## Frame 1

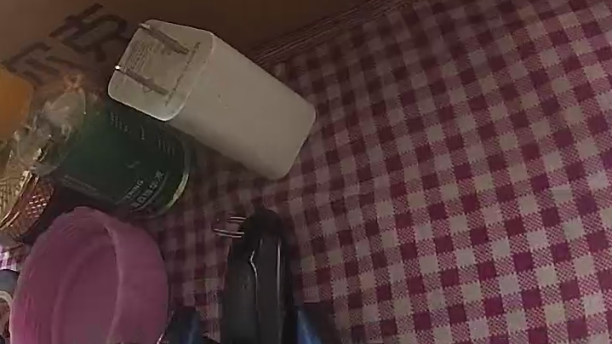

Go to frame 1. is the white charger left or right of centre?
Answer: Left.
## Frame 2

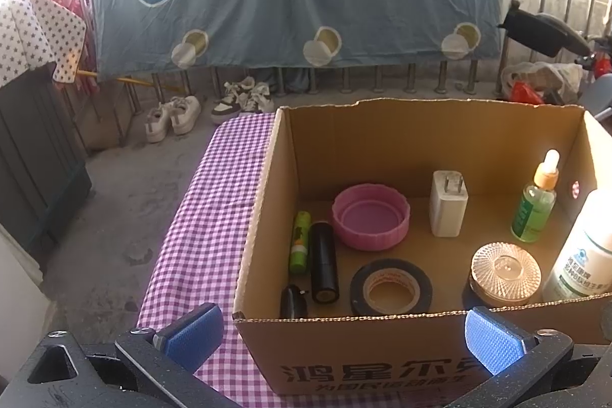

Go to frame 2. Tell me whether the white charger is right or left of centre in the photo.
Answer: Right.
